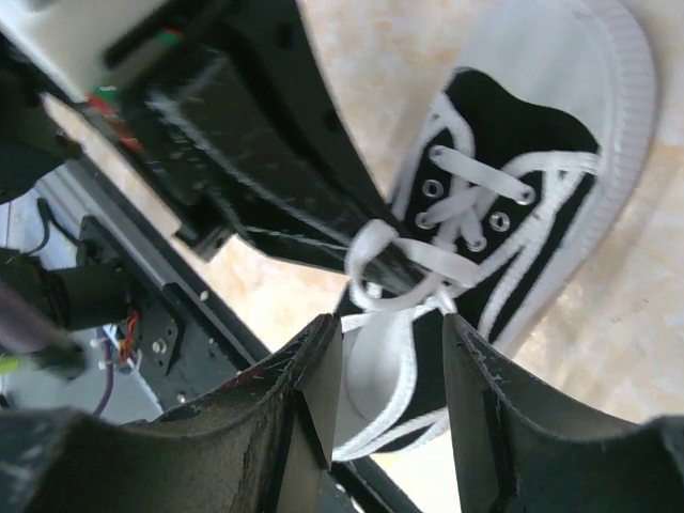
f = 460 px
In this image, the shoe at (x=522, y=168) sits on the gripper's right.
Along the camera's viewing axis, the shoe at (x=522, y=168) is 19cm out.
